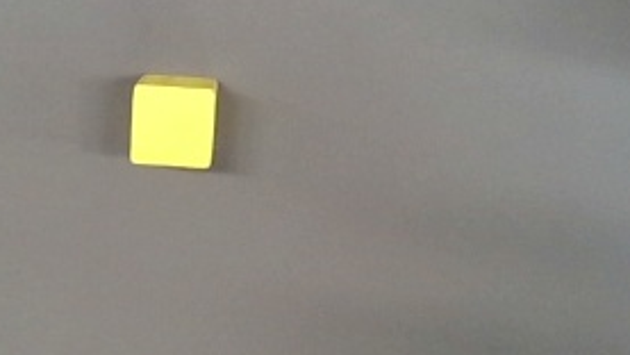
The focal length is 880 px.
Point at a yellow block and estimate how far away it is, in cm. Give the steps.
Location: (173, 108)
Edge pixels: (169, 165), (176, 76)
Span in the image = sqrt((176 - 169)^2 + (165 - 76)^2) = 89 px
True span: about 5.4 cm
Distance from the camera = focal length * true span / span in the image = 880 * 5.4 / 89 = 53.4 cm
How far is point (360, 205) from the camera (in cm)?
58.7
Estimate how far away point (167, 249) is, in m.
0.601
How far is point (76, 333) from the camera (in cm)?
61.7
